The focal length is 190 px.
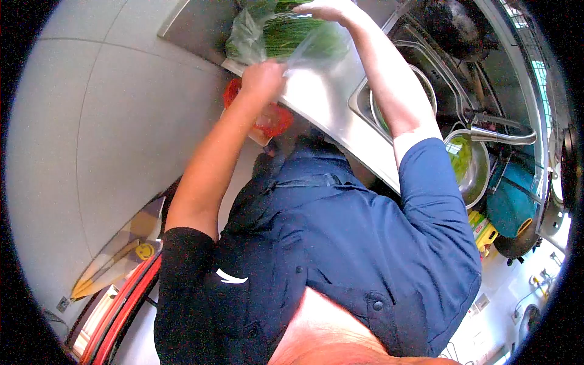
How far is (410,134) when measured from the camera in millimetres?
246

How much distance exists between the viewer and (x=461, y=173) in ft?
1.83

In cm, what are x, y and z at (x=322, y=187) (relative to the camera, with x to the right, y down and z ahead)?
(5.2, 2.6, 30.3)

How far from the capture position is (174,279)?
0.687ft

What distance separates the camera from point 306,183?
0.31 metres

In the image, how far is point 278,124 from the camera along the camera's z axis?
0.67m

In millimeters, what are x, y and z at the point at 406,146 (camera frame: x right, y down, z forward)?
(184, -40, 255)

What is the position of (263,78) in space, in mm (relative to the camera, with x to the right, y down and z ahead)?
(-52, -183, 333)

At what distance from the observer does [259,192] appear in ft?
1.04

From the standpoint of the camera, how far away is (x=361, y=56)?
254 mm

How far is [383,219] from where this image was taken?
213 millimetres

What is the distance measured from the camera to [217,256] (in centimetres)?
21.4
